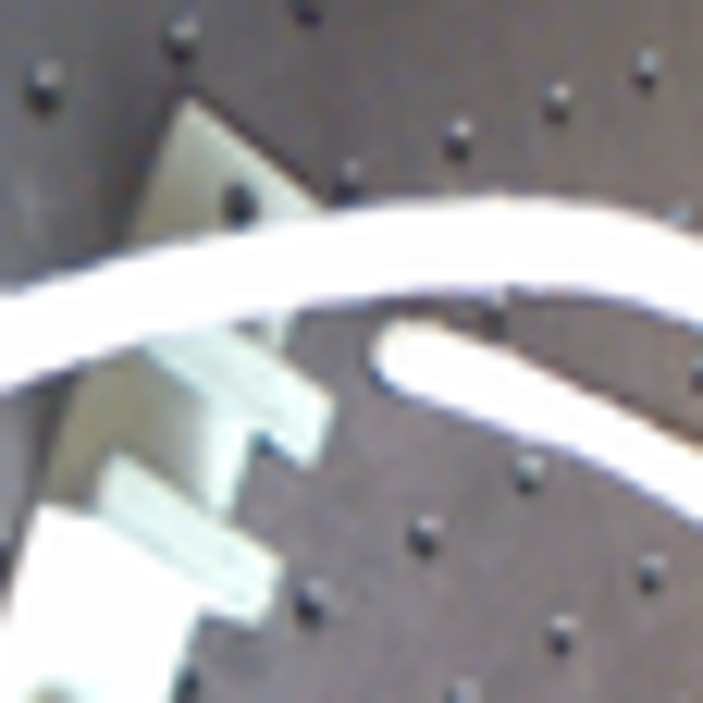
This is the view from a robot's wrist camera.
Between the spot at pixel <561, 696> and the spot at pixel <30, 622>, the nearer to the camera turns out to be the spot at pixel <30, 622>.
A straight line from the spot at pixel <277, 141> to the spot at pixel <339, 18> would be 2.1 centimeters long.
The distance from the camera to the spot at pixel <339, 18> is 22.9 centimeters.
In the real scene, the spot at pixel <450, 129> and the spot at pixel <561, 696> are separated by 8.5 centimeters, point to point.
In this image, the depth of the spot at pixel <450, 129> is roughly 24.0 centimeters.
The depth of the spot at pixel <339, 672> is 22.4 centimeters.
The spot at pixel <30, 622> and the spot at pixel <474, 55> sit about 11.4 centimeters from each other.
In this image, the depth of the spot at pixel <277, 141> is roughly 22.2 centimeters.
